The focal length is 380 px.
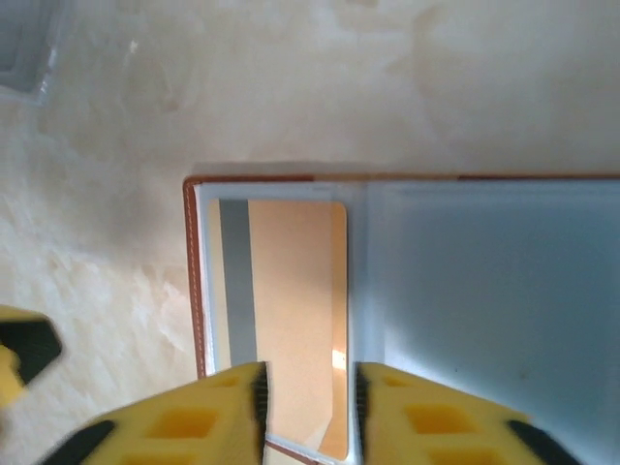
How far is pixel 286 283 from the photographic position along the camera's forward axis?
12.4 cm

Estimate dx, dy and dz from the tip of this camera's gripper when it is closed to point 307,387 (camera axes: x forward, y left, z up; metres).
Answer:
(0.034, 0.002, -0.015)

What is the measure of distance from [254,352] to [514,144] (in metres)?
0.105

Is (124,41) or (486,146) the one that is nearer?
(486,146)

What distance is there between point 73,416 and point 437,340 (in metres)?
0.261

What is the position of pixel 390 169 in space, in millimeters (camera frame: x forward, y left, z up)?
(109, -23, 19)

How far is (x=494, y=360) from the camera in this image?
93 mm

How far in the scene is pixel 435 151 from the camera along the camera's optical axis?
0.333 feet

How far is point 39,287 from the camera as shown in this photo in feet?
0.807

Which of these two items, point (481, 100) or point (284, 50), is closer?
point (481, 100)

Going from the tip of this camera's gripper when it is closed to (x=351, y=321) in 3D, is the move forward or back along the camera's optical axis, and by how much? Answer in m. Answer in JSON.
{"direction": "forward", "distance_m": 0.020}

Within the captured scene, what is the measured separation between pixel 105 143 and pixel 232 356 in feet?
0.391

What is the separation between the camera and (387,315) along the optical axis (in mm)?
106

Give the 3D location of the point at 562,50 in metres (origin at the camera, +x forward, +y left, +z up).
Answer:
(0.083, -0.056, 0.041)

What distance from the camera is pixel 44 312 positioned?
249 millimetres

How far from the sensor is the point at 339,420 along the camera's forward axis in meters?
0.123

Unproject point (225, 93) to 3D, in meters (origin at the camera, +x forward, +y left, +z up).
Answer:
(0.137, 0.031, 0.051)

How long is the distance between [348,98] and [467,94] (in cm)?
3.3

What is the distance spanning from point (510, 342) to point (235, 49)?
4.83 inches

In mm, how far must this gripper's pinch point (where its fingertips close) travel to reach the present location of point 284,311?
36

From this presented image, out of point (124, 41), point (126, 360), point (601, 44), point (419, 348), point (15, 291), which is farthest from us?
point (15, 291)

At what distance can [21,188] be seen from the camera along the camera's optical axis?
23.6 cm

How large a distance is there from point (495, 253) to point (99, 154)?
18.1 cm

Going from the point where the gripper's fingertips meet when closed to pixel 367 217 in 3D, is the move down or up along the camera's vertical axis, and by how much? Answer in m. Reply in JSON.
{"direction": "up", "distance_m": 0.041}

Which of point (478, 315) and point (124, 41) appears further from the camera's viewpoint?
point (124, 41)

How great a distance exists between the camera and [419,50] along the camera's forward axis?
0.326ft

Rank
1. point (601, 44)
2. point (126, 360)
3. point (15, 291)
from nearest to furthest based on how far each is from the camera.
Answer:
point (601, 44) < point (126, 360) < point (15, 291)
